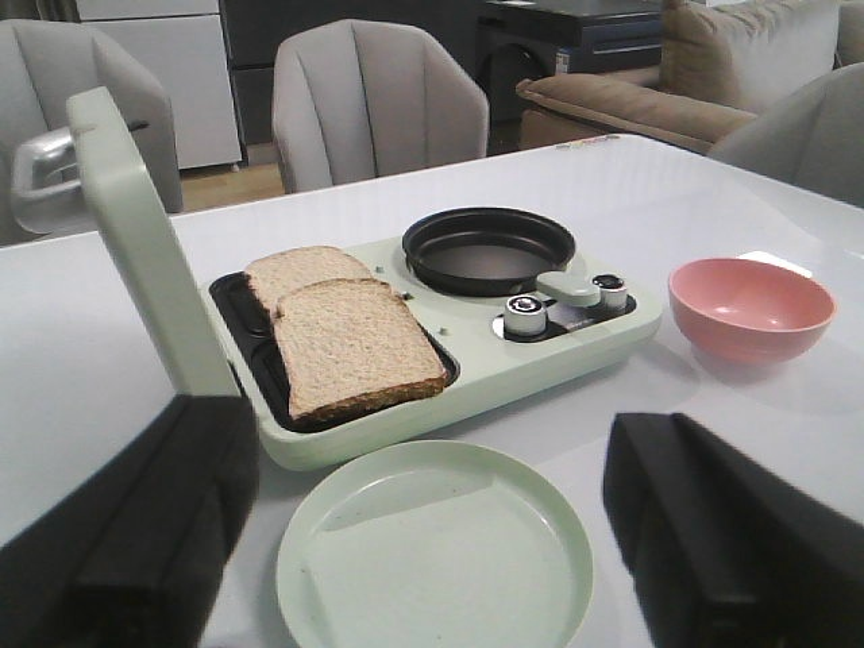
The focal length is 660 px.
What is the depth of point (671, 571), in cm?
8.1
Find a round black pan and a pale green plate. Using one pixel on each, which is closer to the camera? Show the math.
Round black pan: pixel (473, 250), depth ~ 66.7 cm
Pale green plate: pixel (434, 543), depth ~ 41.4 cm
Depths: 41.4 < 66.7
Answer: pale green plate
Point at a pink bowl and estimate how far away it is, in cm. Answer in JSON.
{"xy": [748, 311], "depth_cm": 62.7}
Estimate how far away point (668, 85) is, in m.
1.980
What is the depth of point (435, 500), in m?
0.444
